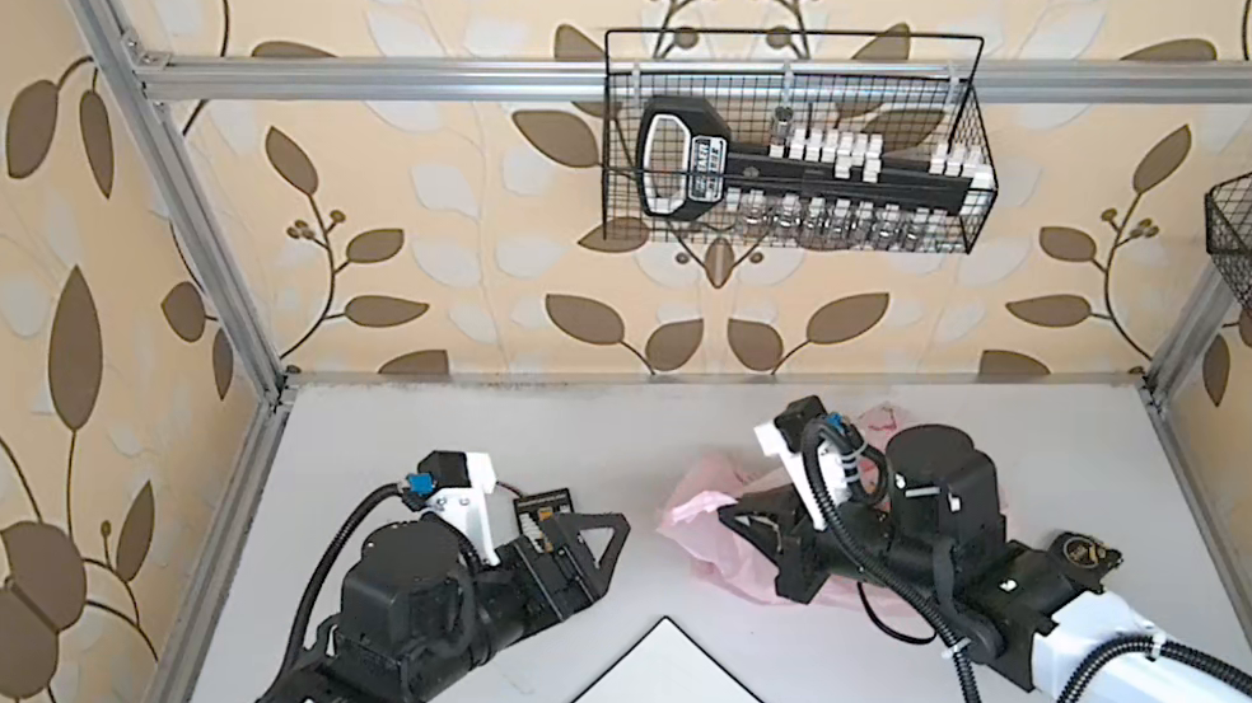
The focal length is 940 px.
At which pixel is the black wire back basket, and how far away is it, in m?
(728, 143), 0.840 m
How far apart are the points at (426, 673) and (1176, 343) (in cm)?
105.8
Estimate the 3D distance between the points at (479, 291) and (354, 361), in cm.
22.4
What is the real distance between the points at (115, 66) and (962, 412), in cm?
102.3
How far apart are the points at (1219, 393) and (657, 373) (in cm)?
71.0
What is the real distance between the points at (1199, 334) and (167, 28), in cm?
122.5
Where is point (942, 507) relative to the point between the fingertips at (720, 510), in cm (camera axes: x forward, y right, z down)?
-16.9, 13.2, -0.8
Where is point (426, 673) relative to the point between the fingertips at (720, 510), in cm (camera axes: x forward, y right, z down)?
-19.4, -19.5, 9.4
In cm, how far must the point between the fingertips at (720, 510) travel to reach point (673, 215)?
31.2
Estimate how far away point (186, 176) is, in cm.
102.9
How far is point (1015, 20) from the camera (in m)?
0.902
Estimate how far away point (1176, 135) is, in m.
0.997
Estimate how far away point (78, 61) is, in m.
0.888
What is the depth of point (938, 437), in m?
0.629
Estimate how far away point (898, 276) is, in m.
1.140
